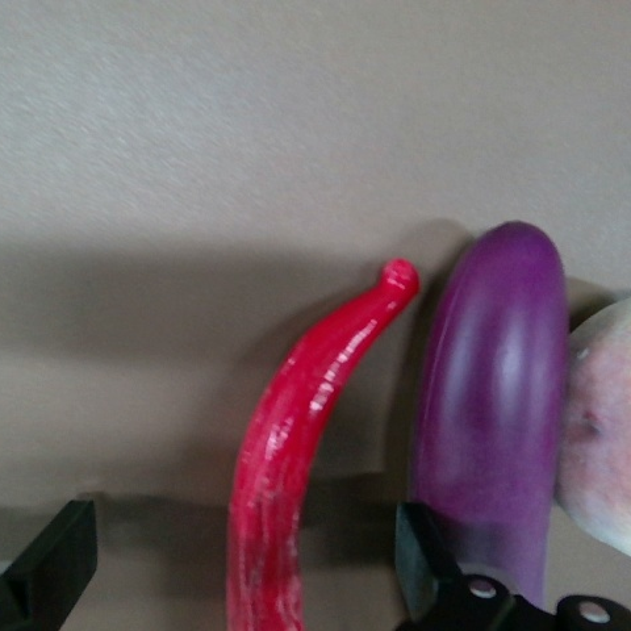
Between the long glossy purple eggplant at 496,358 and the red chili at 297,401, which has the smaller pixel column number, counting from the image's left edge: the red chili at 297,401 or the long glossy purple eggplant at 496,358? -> the red chili
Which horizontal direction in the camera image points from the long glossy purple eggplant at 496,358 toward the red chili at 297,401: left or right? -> left
